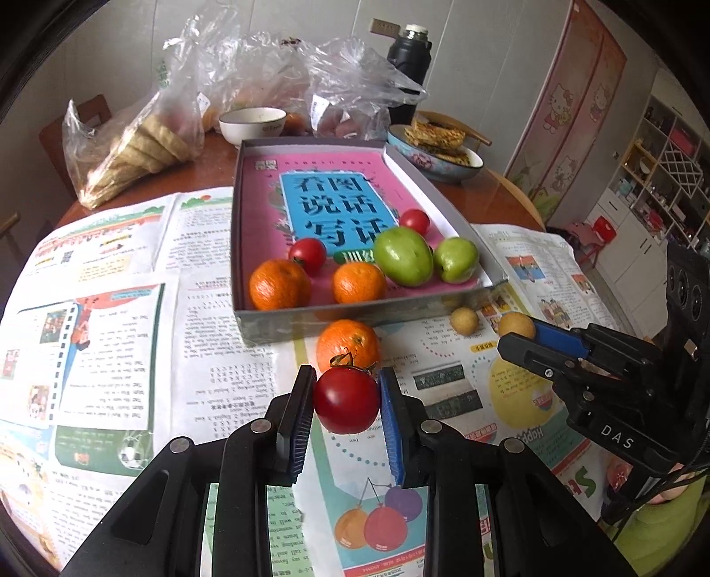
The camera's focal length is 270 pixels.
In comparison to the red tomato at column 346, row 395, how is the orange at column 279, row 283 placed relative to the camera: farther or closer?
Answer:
farther
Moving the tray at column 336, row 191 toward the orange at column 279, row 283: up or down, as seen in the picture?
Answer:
down
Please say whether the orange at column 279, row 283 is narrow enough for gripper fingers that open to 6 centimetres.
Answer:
yes
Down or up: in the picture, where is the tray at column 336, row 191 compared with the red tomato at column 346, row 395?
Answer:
up
